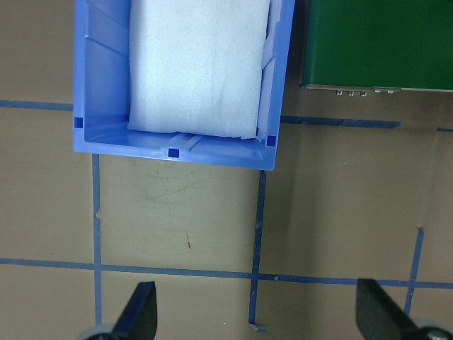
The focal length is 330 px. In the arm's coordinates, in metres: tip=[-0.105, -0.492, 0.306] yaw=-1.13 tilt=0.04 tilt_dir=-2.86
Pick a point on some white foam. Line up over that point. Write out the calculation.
White foam: pixel (195, 49)
Going straight down, the gripper lands at: (239, 179)
Offset right in the picture ~ -0.051 m
Offset up in the picture ~ 0.170 m
Picture right, in the arm's axes = (cos(yaw), sin(yaw)) = (cos(-1.13), sin(-1.13)) = (0.427, -0.904)
Picture up, in the arm's axes = (-sin(yaw), cos(yaw)) = (0.904, 0.427)
Move = offset right * picture right + offset up * picture up = -0.051 * (0.427, -0.904) + 0.170 * (0.904, 0.427) = (0.132, 0.119) m
Target = tip + move = (-0.105, -0.492) + (0.132, 0.119) = (0.027, -0.373) m
Length of the move = sqrt(0.132**2 + 0.119**2) = 0.178 m
Lined up before moving (within 0.02 m)? 0.178 >= 0.02, so no
